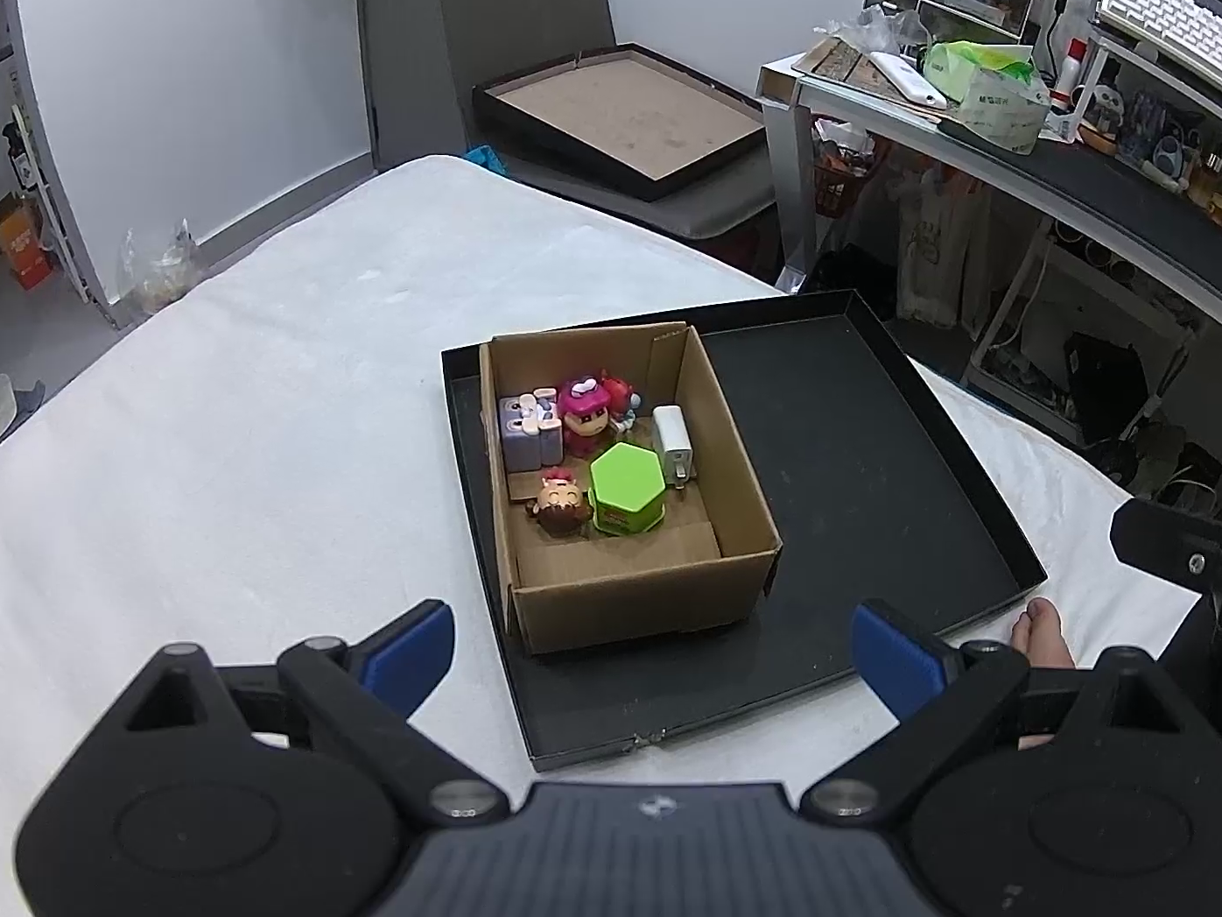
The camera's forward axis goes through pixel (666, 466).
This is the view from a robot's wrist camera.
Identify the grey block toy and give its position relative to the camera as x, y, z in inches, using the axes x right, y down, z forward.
(-3.5, -0.5, 18.0)
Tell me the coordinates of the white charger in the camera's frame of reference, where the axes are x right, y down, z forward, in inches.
(0.6, -0.3, 18.5)
